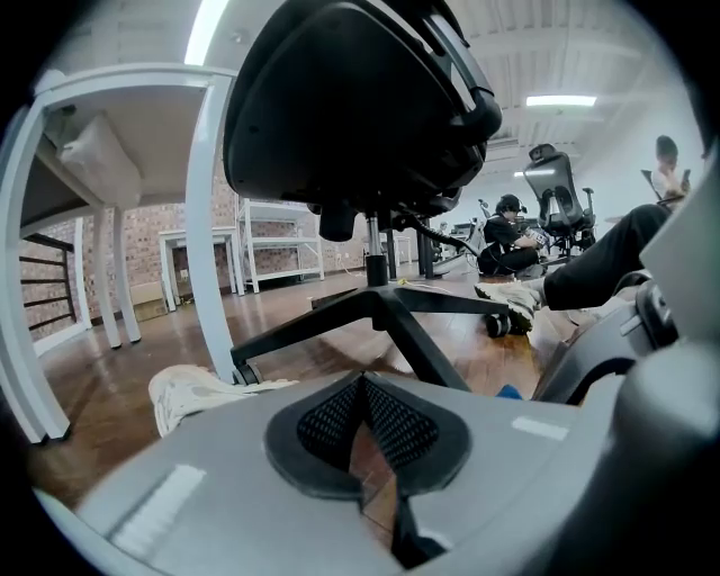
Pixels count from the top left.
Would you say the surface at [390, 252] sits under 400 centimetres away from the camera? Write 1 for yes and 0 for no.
1

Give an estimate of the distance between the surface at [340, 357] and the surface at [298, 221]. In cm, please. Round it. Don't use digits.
Two hundred seventy-seven centimetres.

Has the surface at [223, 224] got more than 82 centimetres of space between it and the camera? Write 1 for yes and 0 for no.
1

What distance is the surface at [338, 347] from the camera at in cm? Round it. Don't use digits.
Forty-six centimetres.

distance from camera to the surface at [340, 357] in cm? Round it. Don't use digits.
Forty centimetres.

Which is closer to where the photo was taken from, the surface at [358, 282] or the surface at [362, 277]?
The surface at [358, 282].

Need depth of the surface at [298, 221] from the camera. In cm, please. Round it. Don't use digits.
Two hundred sixty-six centimetres.

